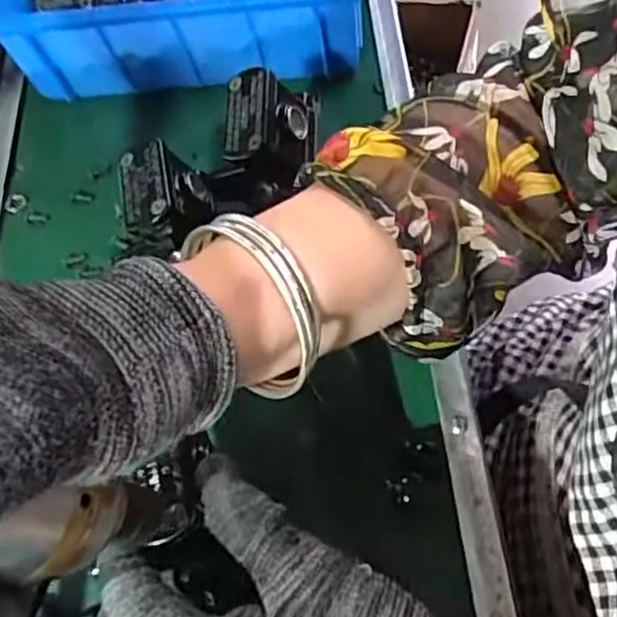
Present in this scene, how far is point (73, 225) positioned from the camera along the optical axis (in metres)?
0.424

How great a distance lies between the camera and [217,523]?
0.264m

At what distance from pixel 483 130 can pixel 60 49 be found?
0.974 ft

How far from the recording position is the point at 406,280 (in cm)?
23.8

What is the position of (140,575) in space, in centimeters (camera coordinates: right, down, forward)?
(-5.8, 9.4, 25.0)

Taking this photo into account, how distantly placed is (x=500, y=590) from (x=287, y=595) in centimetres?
11.3

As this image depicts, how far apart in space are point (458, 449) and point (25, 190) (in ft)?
1.022

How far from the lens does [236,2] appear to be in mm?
393

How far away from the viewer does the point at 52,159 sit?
45.1 centimetres

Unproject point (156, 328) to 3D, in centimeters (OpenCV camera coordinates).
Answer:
(-3.8, 0.5, 17.6)

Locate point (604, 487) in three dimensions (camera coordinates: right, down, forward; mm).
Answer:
(119, 72, 265)

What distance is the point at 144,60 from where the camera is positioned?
437mm

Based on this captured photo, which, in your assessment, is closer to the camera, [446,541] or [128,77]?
[446,541]

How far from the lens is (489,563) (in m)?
0.307

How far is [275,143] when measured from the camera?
0.344 m

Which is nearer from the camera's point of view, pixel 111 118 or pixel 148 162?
pixel 148 162

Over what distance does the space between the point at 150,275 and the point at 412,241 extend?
0.094m

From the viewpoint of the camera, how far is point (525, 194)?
261 mm

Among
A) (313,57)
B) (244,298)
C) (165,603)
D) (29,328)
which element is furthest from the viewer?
(313,57)

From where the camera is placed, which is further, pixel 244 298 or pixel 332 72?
pixel 332 72

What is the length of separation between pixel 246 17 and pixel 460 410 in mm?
262

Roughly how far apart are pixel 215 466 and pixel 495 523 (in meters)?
0.135

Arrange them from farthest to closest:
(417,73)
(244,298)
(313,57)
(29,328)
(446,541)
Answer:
(417,73), (313,57), (446,541), (244,298), (29,328)
